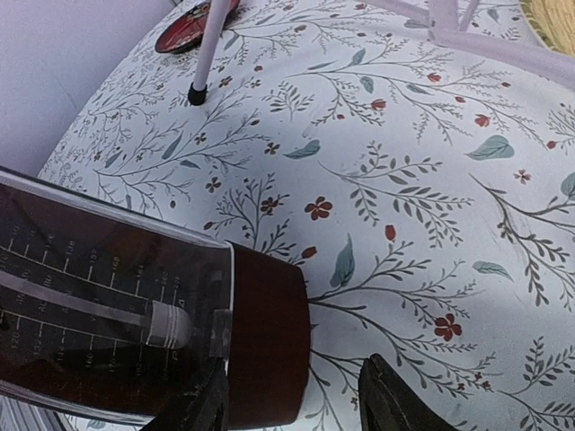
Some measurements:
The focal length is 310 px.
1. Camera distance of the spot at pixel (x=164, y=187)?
26.2 centimeters
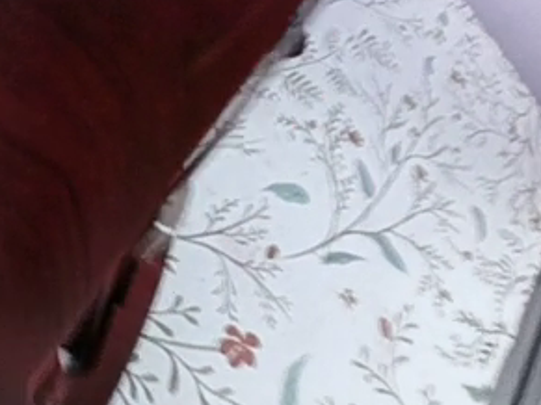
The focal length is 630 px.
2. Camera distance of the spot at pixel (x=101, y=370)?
12.3 centimeters
